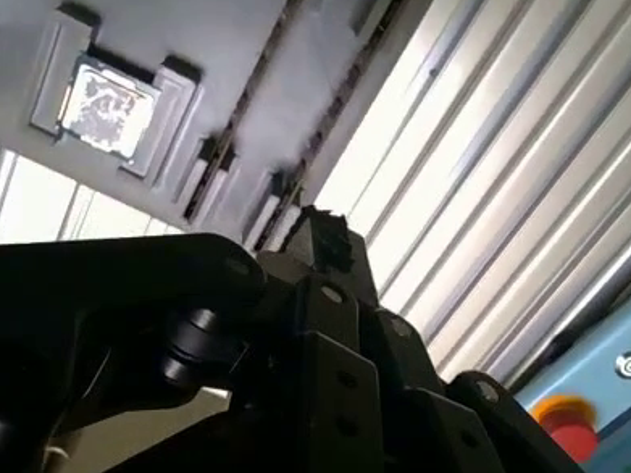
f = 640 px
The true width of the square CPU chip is 1.4 inches.
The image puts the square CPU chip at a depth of 10.9 inches.
